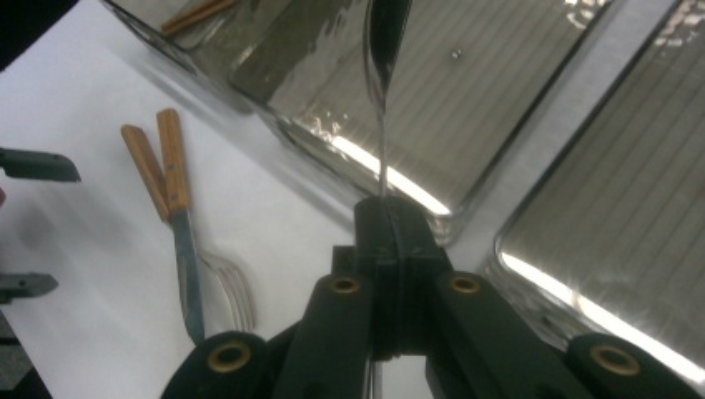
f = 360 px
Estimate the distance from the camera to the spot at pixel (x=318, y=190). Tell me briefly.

25.8 cm.

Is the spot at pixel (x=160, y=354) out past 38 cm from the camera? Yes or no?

no

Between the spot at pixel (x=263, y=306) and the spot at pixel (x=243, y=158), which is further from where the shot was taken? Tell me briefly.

It would be the spot at pixel (x=243, y=158).

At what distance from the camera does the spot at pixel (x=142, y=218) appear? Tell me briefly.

Depth: 28.0 cm.

